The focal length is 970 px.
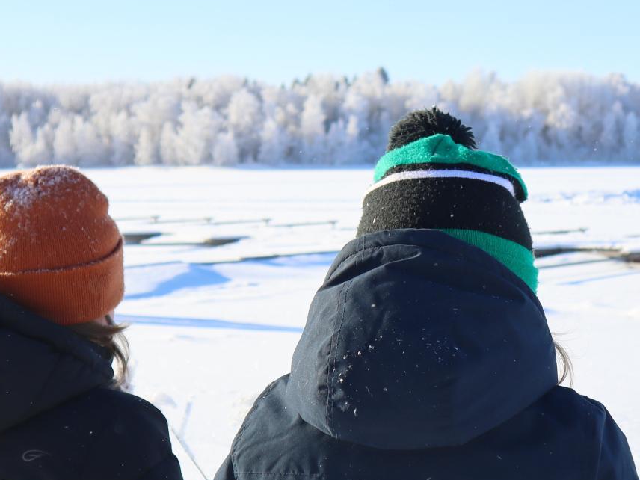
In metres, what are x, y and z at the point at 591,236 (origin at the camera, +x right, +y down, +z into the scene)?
(5.14, -0.07, 18.05)

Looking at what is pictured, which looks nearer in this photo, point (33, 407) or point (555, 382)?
point (555, 382)

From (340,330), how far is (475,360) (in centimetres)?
18

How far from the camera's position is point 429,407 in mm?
1149

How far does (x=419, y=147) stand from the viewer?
1.45 meters

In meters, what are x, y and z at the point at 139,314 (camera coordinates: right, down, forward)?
(-1.82, 0.77, 10.34)

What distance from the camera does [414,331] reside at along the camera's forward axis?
1174mm

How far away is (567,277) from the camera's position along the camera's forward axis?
1248cm

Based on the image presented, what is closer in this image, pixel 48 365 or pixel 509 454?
pixel 509 454

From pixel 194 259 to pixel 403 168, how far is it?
14.2m

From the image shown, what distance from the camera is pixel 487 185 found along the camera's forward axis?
141 centimetres

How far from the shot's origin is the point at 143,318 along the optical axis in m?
10.00

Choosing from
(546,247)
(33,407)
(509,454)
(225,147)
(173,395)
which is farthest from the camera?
(225,147)

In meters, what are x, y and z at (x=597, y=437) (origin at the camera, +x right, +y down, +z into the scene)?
(0.36, 0.25, 1.22)

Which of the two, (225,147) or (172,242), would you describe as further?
(225,147)

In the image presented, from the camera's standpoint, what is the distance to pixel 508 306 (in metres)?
1.21

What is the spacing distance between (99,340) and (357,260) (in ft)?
3.45

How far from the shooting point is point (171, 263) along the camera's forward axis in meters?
13.9

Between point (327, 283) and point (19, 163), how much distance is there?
8412 centimetres

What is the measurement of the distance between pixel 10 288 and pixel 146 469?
539 millimetres

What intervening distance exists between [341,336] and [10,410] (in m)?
0.91

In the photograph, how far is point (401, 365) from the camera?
3.81 feet

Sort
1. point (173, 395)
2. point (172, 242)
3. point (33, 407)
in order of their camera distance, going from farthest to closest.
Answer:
point (172, 242) → point (173, 395) → point (33, 407)
